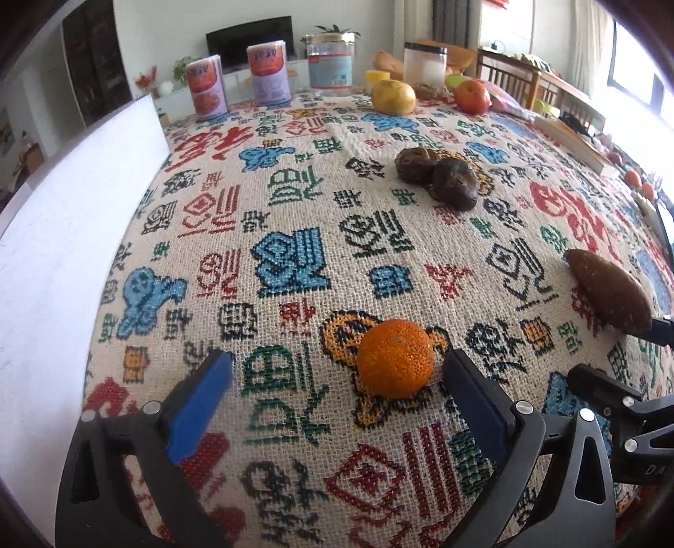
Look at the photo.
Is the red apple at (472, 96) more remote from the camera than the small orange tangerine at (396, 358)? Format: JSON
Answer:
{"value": true}
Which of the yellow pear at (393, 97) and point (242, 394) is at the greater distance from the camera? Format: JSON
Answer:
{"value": "yellow pear at (393, 97)"}
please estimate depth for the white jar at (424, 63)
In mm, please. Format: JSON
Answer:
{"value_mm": 337}
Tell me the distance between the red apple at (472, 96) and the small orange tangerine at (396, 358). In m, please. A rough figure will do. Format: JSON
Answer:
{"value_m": 0.45}
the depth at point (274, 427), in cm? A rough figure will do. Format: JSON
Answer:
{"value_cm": 10}
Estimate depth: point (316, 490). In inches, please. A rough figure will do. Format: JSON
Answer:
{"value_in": 3}
